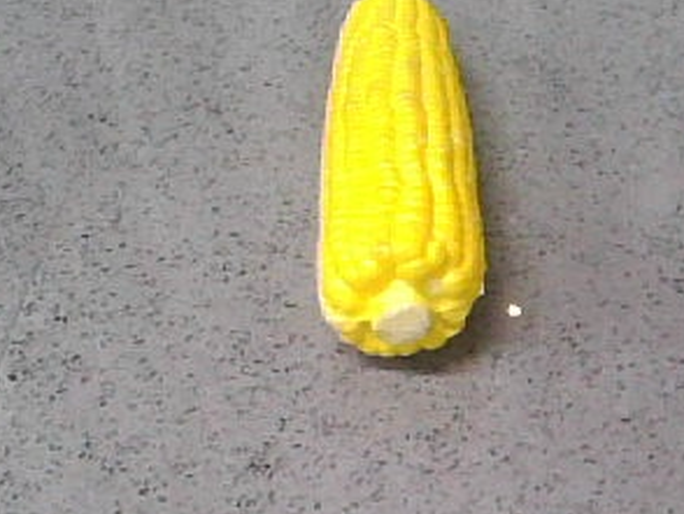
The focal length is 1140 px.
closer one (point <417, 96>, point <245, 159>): Point <417, 96>.
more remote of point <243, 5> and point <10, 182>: Point <243, 5>.
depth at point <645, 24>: 46.0 cm.
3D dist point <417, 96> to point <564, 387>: 10.2 cm.
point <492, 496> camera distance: 30.6 cm.
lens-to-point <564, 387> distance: 33.1 cm.
